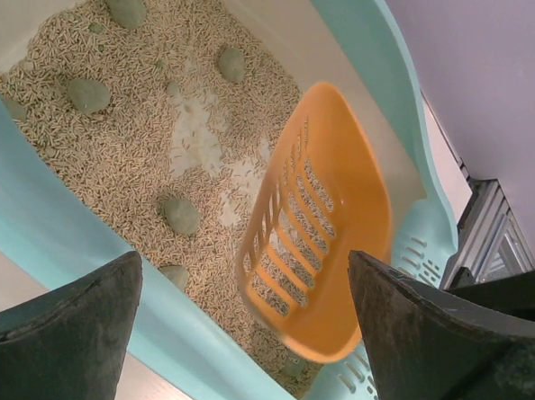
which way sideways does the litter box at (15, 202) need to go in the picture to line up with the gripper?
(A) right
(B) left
(A) right
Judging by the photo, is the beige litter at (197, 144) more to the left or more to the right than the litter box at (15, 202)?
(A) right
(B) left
(A) right
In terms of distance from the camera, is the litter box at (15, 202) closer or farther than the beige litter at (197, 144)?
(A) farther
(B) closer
(B) closer
